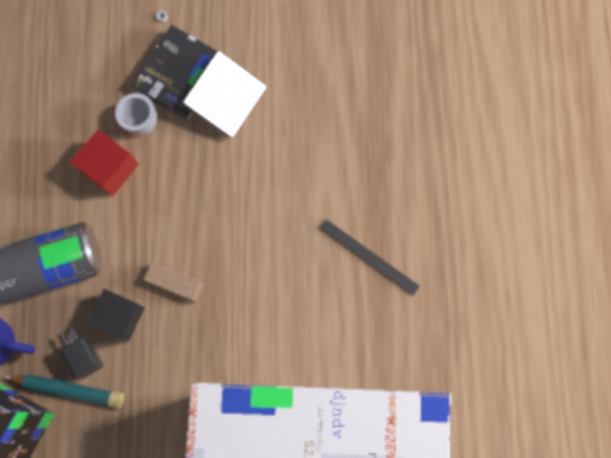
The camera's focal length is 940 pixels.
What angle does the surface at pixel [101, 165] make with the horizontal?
0°.

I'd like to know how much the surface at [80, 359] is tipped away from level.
1°.

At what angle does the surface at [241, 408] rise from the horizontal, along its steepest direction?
0°.

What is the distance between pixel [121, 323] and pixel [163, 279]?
7.2 cm.

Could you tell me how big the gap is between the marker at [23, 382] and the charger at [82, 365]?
0.6 cm.

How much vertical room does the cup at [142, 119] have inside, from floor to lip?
3.4 cm.

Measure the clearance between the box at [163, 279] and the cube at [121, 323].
2.7 cm.

